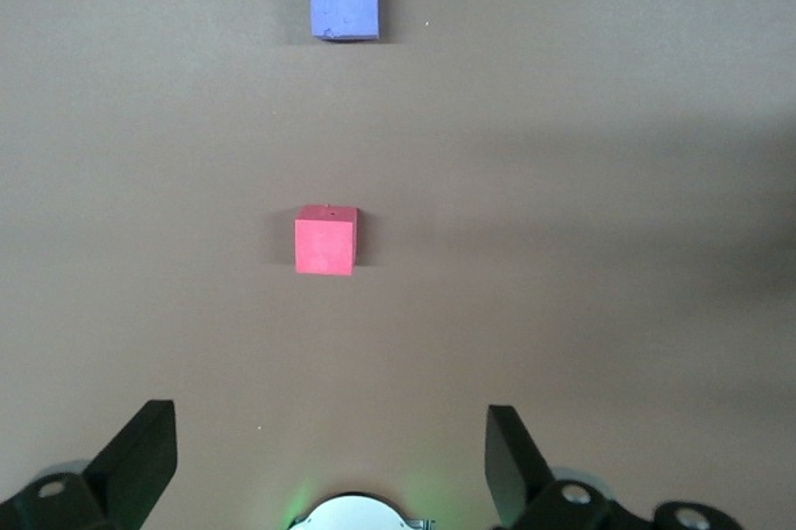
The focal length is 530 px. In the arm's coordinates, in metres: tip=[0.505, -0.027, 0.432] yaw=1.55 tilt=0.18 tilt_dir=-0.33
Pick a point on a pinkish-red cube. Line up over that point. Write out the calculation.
Pinkish-red cube: pixel (328, 241)
Going straight down, the gripper lands at: (376, 191)
Offset right in the picture ≈ -0.049 m
Offset up in the picture ≈ -0.042 m
Picture right, in the arm's axes = (cos(yaw), sin(yaw)) = (cos(1.55), sin(1.55)) = (0.021, 1.000)
Picture up, in the arm's axes = (-sin(yaw), cos(yaw)) = (-1.000, 0.021)
Move = offset right × picture right + offset up × picture up = -0.049 × (0.021, 1.000) + (-0.042) × (-1.000, 0.021) = (0.041, -0.050) m
New position = tip + move = (0.505, -0.027) + (0.041, -0.050) = (0.546, -0.077) m
Length of the move = √(0.041² + (-0.050)²) = 0.065 m
Already lined up (within 0.02 m)? 0.065 ≥ 0.02, so no
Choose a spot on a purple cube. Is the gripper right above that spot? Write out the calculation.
Purple cube: pixel (343, 3)
Going straight down, the gripper lands at: (376, 191)
Offset right in the picture ≈ -0.027 m
Offset up in the picture ≈ 0.184 m
Picture right, in the arm's axes = (cos(yaw), sin(yaw)) = (cos(1.55), sin(1.55)) = (0.021, 1.000)
Picture up, in the arm's axes = (-sin(yaw), cos(yaw)) = (-1.000, 0.021)
Move = offset right × picture right + offset up × picture up = -0.027 × (0.021, 1.000) + 0.184 × (-1.000, 0.021) = (-0.185, -0.023) m
New position = tip + move = (0.505, -0.027) + (-0.185, -0.023) = (0.320, -0.050) m
Length of the move = √((-0.185)² + (-0.023)²) = 0.186 m
Lined up (within 0.02 m)? 0.186 ≥ 0.02, so no
